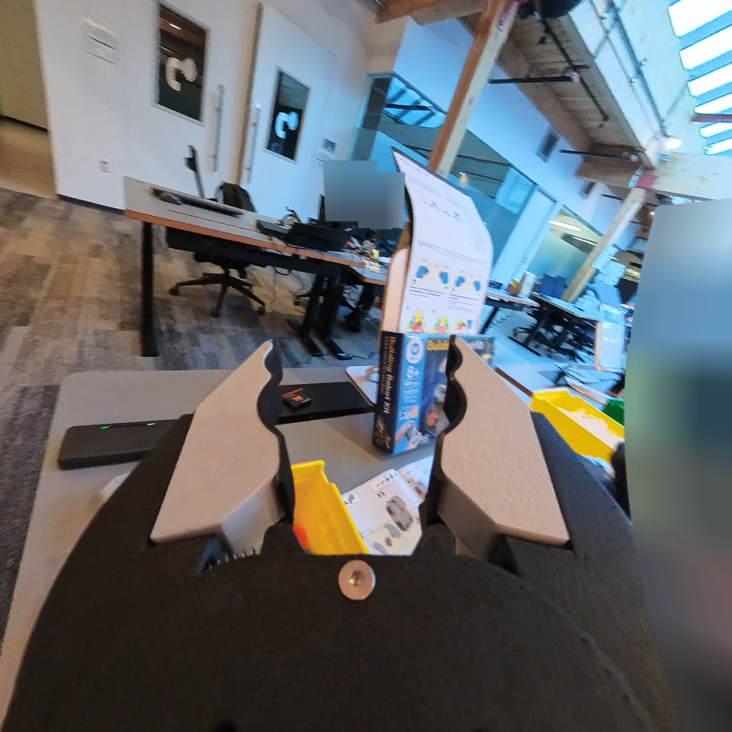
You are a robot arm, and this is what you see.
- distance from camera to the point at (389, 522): 0.46 metres
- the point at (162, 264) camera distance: 2.74 metres
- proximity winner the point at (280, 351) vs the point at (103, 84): the point at (280, 351)
